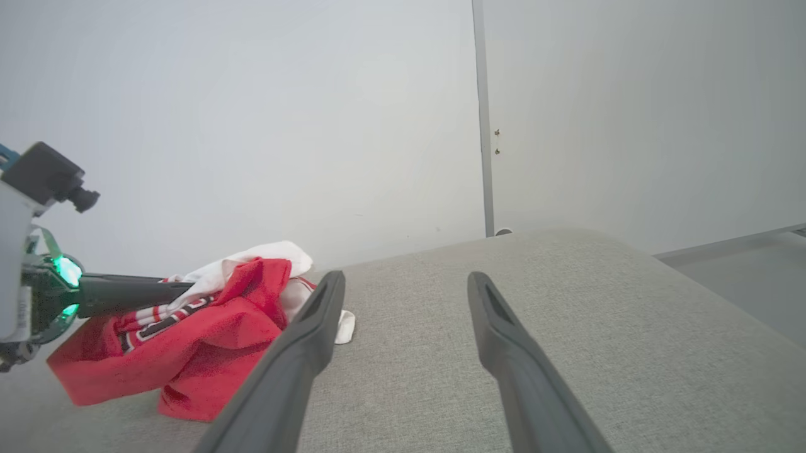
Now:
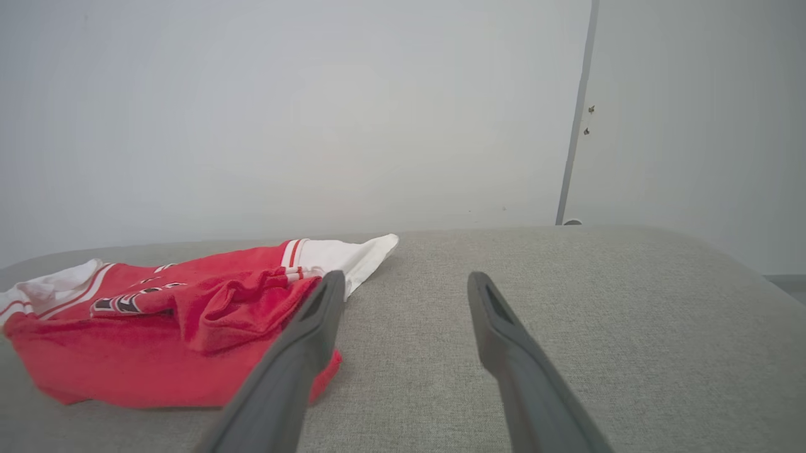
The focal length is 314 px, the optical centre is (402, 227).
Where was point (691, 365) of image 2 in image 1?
[576, 345]
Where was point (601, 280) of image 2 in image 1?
[509, 285]
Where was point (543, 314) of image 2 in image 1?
[459, 324]
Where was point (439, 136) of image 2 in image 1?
[367, 175]
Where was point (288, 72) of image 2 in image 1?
[214, 134]
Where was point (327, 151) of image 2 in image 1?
[263, 202]
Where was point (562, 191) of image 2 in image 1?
[485, 207]
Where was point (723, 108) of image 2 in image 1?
[606, 117]
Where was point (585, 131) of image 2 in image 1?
[496, 151]
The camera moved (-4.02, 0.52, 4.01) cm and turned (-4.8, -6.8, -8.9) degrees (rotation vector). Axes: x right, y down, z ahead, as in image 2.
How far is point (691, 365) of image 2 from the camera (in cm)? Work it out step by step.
In image 1: (576, 345)
Lens distortion: too large to triangulate
Estimated depth ≈ 21.0 cm
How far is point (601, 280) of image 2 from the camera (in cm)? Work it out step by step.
In image 1: (509, 285)
Lens distortion: small
Without the rotation = (509, 285) rotated by (4.8, 6.8, 8.9) degrees = (542, 280)
Shift in x = 542 - 601 = -59 px
Pixels from centre = 542 - 402 = 140 px
Depth = (focal length × move right - pixels from centre × move ahead) / shift = (314 × (-4.02) - 140 × 4.01) / (-59) = (-1262.28 - 561.4) / (-59) = -1823.68 / (-59) = 30.9 cm
